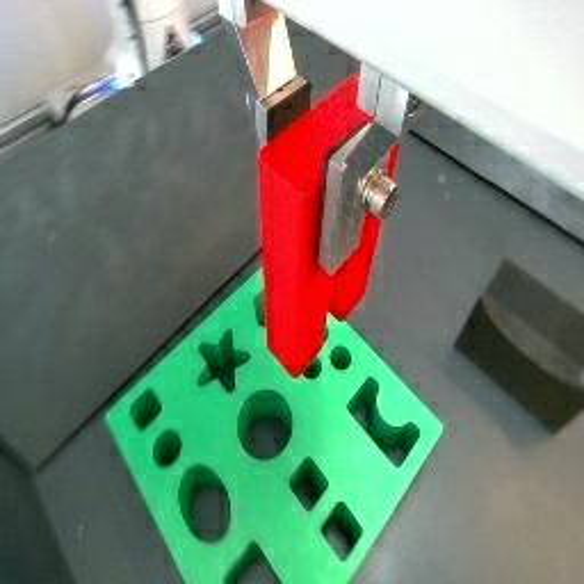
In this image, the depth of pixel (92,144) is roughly 0.403 metres.
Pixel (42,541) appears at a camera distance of 0.323 metres.
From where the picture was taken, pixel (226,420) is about 0.342 metres away.
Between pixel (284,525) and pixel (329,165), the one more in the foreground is pixel (329,165).
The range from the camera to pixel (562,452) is 0.369 metres.
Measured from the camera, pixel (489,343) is 0.387 metres away.
